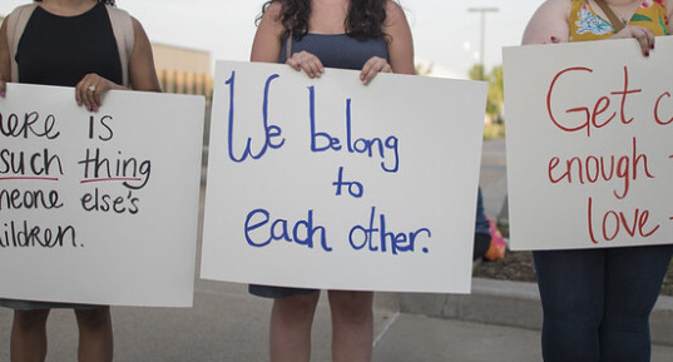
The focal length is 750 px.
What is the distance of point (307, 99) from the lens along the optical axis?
7.09 ft

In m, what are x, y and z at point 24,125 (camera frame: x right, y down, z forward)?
(-0.92, -0.16, 2.22)

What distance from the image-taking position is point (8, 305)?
2302 mm

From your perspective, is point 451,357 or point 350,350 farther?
point 451,357

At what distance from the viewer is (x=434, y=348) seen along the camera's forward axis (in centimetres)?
355

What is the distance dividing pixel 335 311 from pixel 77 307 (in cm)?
80

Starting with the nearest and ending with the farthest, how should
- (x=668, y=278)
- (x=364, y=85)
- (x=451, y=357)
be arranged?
(x=364, y=85) < (x=451, y=357) < (x=668, y=278)

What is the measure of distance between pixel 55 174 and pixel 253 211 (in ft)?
1.99

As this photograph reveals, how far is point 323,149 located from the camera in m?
2.17

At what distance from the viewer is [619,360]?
2284 mm

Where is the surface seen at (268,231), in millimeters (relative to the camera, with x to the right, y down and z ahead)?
(-197, 145, 2185)

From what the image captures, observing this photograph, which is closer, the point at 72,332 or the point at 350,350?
the point at 350,350

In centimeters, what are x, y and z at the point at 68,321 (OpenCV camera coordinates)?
(-137, 71, 386)

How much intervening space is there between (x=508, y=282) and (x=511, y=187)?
2.02 meters

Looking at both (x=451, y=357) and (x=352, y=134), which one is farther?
(x=451, y=357)

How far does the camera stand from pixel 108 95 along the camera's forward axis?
2.20 meters

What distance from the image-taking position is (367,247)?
86.1 inches

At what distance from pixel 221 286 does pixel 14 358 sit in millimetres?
2288

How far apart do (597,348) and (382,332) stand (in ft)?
5.34

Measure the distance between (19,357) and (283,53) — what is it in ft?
4.13

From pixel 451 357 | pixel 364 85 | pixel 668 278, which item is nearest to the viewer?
pixel 364 85

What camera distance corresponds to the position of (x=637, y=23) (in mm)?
2261

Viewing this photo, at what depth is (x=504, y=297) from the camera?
12.6ft
